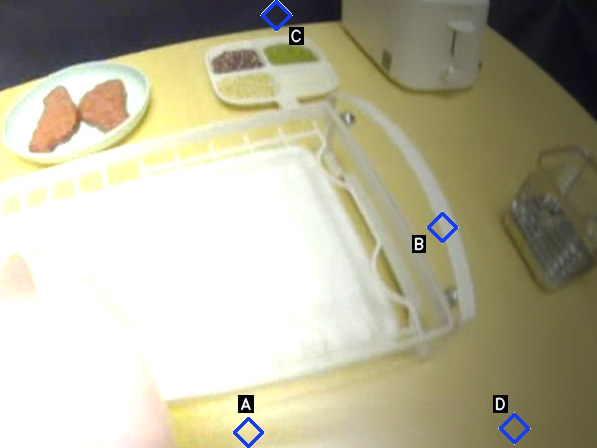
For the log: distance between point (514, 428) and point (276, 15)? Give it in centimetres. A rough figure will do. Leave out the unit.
77
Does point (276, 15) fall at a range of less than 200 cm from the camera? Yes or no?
Yes.
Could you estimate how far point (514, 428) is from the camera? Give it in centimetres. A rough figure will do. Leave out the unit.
31
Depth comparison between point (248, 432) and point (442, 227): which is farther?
point (442, 227)
